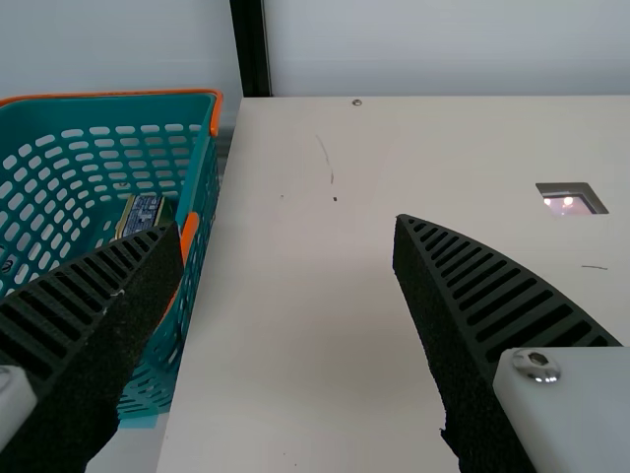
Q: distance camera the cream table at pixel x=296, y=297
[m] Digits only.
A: 0.333
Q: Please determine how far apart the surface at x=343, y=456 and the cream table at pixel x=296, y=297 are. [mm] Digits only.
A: 127
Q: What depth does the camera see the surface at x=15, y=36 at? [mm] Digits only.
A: 541
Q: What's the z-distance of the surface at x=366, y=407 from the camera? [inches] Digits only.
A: 10.8
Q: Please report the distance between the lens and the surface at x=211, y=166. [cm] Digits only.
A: 40.8
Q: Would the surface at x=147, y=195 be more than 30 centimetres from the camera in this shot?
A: yes
